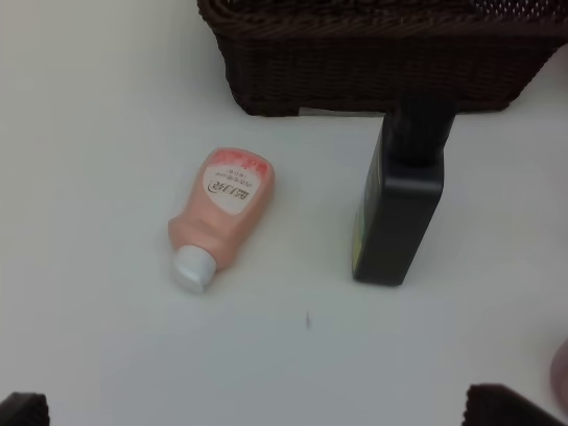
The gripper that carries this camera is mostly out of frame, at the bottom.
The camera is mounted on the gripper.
<question>Horizontal and vertical move so the jaws point at the dark basket at pixel (323, 54)? Round it. Say it as you would aloud.</question>
<answer>Six centimetres to the right, three centimetres up.</answer>
<question>How far should the end effector advance along its axis to be level with the dark basket at pixel (323, 54)? Round it. Say it as you would aloud.</question>
<answer>Thirty-nine centimetres.</answer>
